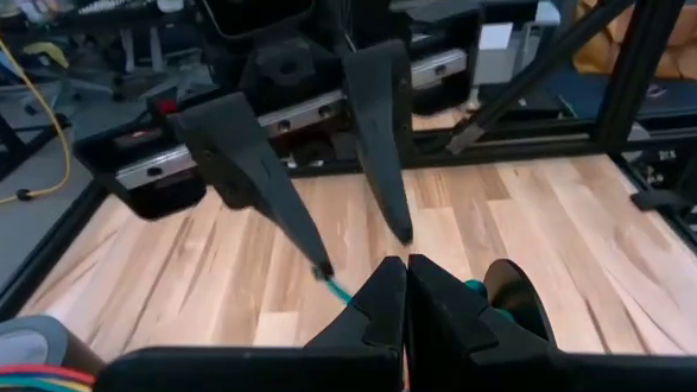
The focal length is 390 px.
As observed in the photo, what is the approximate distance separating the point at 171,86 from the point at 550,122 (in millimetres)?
2712

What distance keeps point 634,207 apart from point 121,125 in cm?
52.1

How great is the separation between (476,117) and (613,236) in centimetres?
21.6

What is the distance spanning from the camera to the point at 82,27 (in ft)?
5.569

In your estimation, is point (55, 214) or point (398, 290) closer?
point (398, 290)

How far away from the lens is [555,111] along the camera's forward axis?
23.06 inches

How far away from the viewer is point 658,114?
542 millimetres

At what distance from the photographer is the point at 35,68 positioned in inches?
112.86

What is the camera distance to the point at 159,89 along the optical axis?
2.733 metres

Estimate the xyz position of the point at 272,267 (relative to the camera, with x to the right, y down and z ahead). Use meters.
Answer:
(-0.086, 0.081, 0.435)

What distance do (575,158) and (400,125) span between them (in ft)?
1.484

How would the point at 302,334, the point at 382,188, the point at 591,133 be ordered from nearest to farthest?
1. the point at 382,188
2. the point at 302,334
3. the point at 591,133

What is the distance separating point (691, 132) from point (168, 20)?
1.814m

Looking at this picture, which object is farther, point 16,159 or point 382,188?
point 16,159

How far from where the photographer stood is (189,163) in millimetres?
175

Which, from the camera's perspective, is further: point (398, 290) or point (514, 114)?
point (514, 114)

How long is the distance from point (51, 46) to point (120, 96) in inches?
19.85

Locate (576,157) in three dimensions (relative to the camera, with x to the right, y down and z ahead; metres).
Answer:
(0.322, -0.054, 0.531)

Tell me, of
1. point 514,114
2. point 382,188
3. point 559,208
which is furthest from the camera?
point 514,114

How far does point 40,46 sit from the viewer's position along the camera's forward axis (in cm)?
272.2

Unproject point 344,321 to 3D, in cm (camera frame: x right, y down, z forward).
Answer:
(-0.1, 2.2, 6.6)

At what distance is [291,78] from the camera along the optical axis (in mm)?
172

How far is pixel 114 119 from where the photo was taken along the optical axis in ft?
0.504
